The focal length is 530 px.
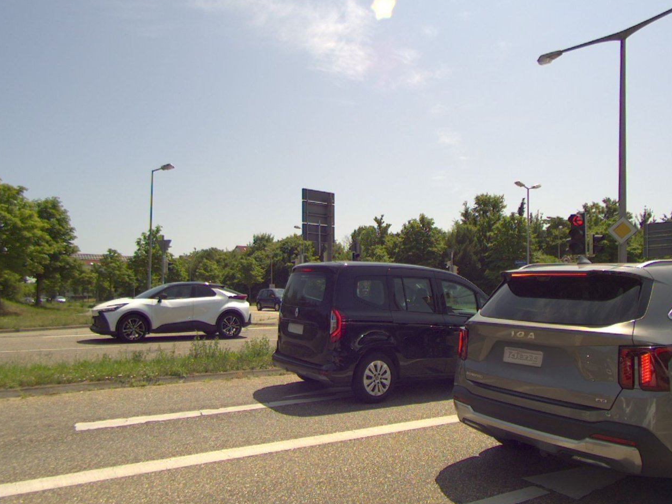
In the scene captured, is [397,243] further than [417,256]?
Yes

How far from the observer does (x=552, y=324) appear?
3.73 m

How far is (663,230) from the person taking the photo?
3876 centimetres

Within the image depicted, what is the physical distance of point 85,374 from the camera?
742 centimetres

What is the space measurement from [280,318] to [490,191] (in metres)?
65.3

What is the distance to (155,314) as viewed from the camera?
539 inches

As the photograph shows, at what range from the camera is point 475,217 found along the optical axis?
207 ft

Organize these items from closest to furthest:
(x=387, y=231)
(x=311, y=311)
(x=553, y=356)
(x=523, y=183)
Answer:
(x=553, y=356) < (x=311, y=311) < (x=523, y=183) < (x=387, y=231)

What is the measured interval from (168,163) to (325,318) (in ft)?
71.8

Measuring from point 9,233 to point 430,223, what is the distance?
44.8m

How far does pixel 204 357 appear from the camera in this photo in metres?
8.84

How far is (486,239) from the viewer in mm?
59946

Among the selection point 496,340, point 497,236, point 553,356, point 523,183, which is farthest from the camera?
point 497,236

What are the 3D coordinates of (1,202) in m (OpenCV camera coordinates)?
(-17.41, -2.45, 27.11)

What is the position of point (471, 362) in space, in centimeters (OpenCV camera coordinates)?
(107, 84, 419)

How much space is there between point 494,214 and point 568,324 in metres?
61.1

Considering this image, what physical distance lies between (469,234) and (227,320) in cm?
5063

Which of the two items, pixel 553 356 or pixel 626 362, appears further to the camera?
pixel 553 356

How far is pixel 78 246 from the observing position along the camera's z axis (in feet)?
128

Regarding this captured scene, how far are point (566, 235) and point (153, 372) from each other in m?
12.0

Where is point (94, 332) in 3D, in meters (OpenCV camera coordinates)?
(-6.93, 2.22, 14.79)

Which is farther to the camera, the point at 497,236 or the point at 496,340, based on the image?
the point at 497,236

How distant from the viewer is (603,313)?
3.56 meters
